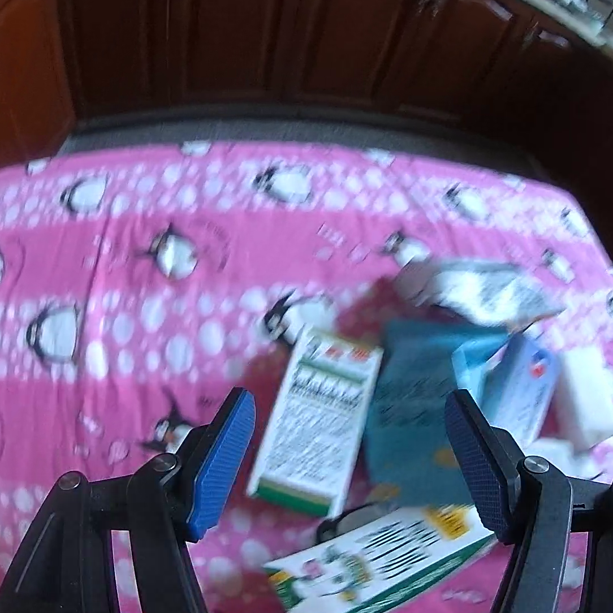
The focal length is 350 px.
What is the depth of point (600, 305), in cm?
33.6
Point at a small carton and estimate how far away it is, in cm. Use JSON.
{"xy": [311, 440], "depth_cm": 17.8}
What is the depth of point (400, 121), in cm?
125.7
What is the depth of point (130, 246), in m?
0.231
